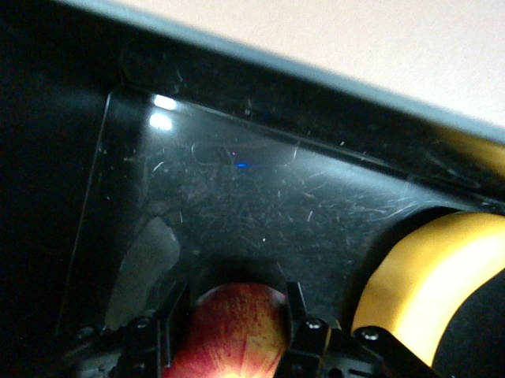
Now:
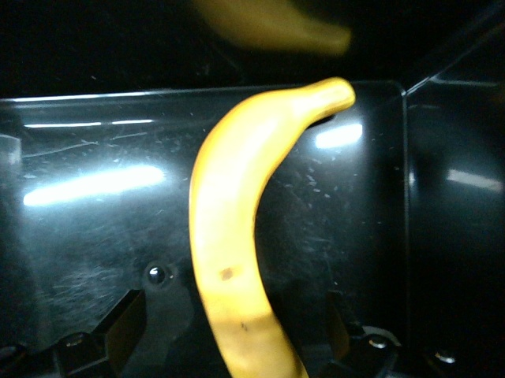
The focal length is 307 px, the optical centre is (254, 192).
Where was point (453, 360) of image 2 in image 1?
on the gripper
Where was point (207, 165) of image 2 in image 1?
[431, 273]
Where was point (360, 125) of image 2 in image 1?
out of view
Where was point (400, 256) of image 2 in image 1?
out of view
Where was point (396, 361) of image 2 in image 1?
on the gripper
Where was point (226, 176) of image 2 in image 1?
[446, 290]
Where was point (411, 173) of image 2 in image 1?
out of view
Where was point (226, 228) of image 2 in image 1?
[429, 335]
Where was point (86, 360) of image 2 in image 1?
on the gripper
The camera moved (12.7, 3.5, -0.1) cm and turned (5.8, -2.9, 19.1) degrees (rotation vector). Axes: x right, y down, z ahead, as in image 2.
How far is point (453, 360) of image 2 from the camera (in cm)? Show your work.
In image 1: it moves with the camera, so can't triangulate
Estimated depth ≈ 9.3 cm
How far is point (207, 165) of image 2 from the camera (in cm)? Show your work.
In image 1: (431, 273)
Lens distortion: small
Corrected for the turn = (431, 273) rotated by (-5.8, 2.9, -19.1) degrees = (480, 240)
Shift in x = 480 − 207 = 273 px
Pixels from centre = 480 − 254 = 226 px
Depth = (focal length × move right − pixels from centre × move ahead) ÷ shift = (307 × 12.7 − 226 × (-0.1)) ÷ 273 = (3898.9 − (-22.6)) ÷ 273 = 3921.5 ÷ 273 = 14.4 cm
